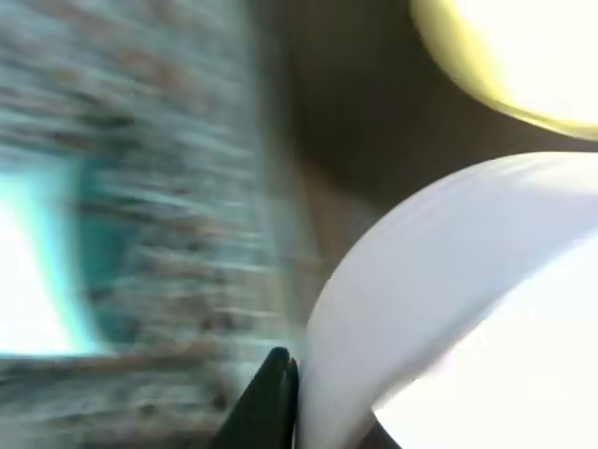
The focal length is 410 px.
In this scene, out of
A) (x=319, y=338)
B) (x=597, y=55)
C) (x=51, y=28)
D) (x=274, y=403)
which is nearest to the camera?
(x=274, y=403)

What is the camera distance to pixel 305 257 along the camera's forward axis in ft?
0.90

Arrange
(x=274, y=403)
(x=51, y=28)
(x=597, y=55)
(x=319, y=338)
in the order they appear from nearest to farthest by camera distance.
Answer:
1. (x=274, y=403)
2. (x=319, y=338)
3. (x=597, y=55)
4. (x=51, y=28)

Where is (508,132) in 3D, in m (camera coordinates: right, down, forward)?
(0.136, -0.060, 0.262)

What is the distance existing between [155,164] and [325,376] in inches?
9.94

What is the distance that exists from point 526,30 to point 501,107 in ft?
0.18

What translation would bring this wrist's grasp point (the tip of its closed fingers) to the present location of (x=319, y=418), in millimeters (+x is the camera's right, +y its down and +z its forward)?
(5, 0, -26)

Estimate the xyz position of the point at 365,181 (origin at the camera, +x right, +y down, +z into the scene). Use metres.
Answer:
(0.045, -0.029, 0.276)

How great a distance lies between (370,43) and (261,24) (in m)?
0.08

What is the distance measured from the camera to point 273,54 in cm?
28.7

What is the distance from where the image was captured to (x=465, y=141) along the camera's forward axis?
267 mm

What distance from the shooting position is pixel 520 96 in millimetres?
260

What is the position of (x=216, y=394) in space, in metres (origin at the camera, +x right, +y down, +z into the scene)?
(-0.057, 0.117, 0.277)

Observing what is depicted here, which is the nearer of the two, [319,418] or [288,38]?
[319,418]

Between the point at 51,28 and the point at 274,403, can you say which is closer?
the point at 274,403

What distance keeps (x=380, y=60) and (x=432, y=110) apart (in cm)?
5.0

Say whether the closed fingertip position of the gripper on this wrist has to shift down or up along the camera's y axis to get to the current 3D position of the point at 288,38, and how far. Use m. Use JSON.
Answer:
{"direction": "up", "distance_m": 0.167}

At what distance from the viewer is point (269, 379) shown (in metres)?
0.07

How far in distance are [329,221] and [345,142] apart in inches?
2.18

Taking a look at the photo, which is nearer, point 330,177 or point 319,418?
point 319,418

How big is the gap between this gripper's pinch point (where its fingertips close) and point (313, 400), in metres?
0.02

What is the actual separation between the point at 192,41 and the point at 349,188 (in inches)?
6.20

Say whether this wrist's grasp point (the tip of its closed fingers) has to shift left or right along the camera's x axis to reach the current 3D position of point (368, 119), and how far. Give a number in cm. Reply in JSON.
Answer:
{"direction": "right", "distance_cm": 4.9}

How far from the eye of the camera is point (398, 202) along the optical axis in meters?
0.27

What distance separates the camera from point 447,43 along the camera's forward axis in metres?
0.27

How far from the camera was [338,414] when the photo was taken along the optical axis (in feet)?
0.21

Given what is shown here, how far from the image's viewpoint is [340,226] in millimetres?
275
